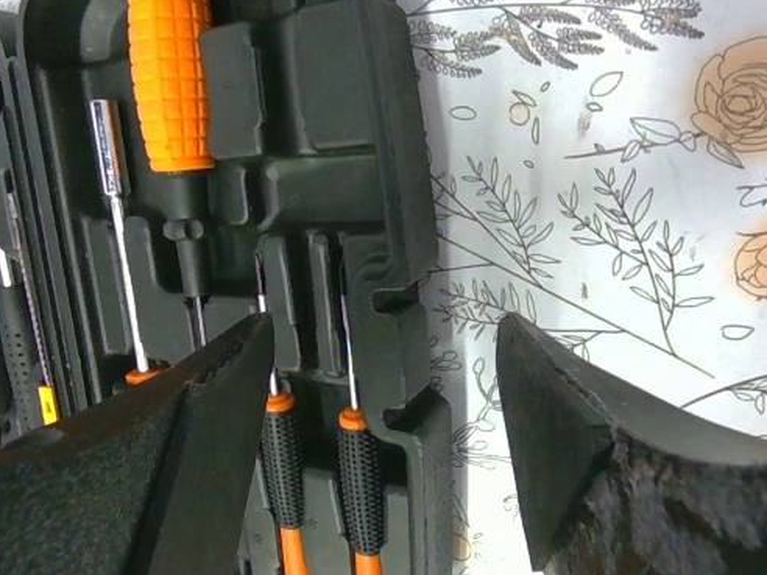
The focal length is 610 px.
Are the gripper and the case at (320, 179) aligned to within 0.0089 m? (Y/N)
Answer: N
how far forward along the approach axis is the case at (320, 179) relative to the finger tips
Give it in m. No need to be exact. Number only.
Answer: 0.05
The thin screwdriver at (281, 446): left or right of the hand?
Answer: left
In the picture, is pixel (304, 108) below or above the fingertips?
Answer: above
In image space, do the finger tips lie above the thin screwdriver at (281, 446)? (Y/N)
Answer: Y
